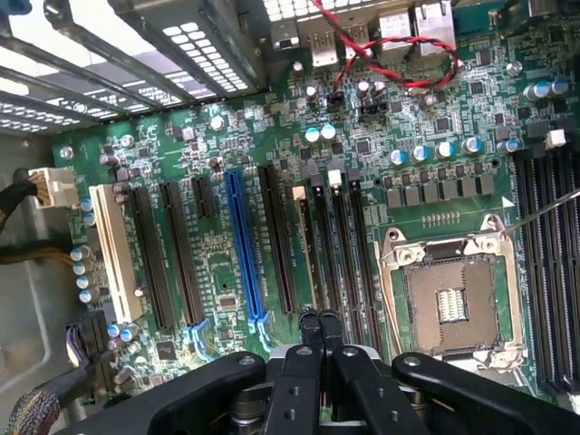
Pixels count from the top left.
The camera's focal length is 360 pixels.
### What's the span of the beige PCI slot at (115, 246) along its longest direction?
8 centimeters.

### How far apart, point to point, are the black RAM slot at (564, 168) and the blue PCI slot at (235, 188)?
18 centimeters.

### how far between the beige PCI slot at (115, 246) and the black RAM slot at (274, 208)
10 centimeters.

